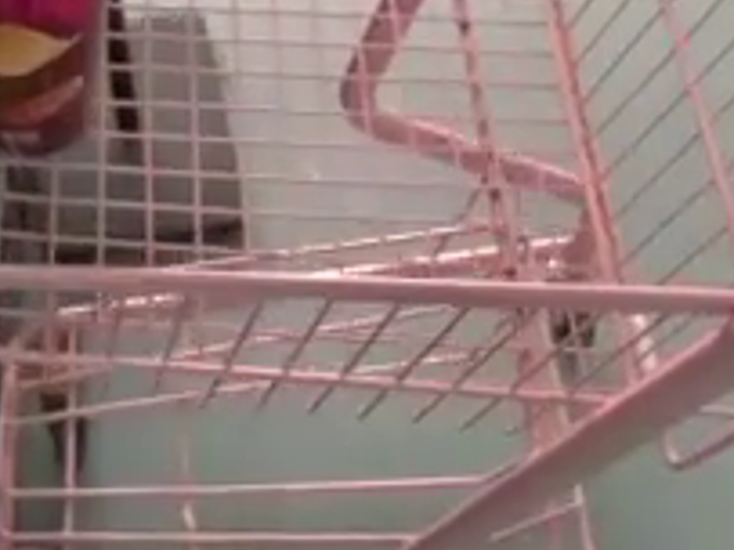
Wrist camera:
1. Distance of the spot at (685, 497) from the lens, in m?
1.25 metres
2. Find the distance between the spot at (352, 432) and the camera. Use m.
1.22 metres
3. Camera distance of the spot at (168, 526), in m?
1.13 metres
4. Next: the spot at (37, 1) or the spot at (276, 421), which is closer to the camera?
the spot at (37, 1)
